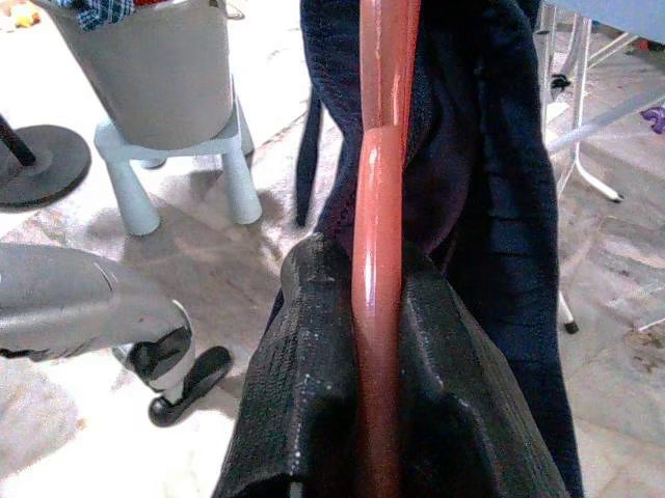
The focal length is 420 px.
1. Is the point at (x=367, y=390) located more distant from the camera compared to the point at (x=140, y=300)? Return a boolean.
False
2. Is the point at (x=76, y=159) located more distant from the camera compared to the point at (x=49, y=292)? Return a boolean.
True
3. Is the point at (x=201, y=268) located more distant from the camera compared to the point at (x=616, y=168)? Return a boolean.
False
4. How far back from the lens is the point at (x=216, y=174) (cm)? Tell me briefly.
The depth of the point at (x=216, y=174) is 111.0 cm.
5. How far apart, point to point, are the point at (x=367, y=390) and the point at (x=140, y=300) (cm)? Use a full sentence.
Measured in 3D, the distance from the point at (x=367, y=390) to the point at (x=140, y=300) is 43.9 cm.
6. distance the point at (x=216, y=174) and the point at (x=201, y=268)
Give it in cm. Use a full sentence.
Between the point at (x=216, y=174) and the point at (x=201, y=268), the distance is 27.5 cm.
